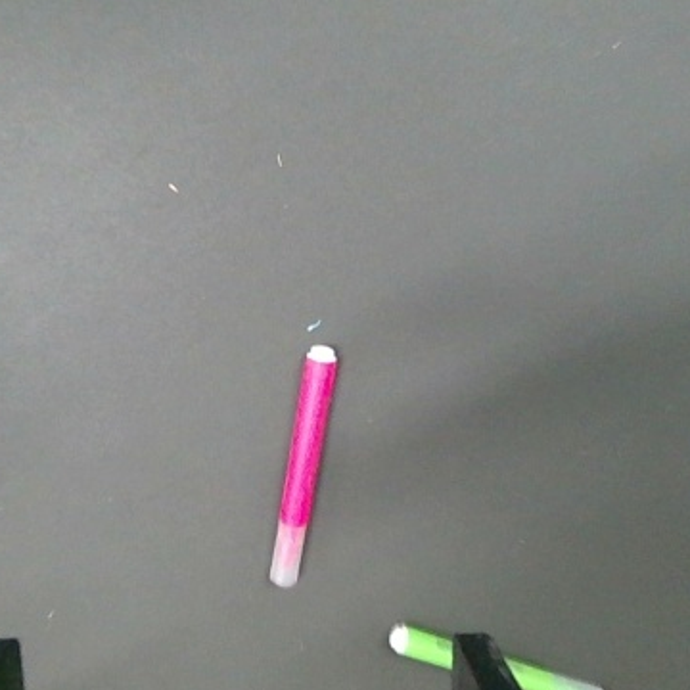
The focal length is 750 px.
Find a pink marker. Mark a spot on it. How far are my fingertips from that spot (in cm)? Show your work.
Where the fingertips would meet: pixel (241, 685), depth: about 16.4 cm
Pink marker: pixel (317, 382), depth: about 39.1 cm
Forward = object depth - fingertip depth = 39.1 - 16.4 = 22.7 cm
Right of the fingertips: about 2.6 cm
Down from the fingertips: about -7.4 cm
Total distance = sqrt(forward^2 + right^2 + down^2) = sqrt(22.7^2 + 2.6^2 + (-7.4)^2) = 24.0 cm
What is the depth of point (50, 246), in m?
0.379
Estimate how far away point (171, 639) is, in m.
0.430
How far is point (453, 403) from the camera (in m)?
0.403
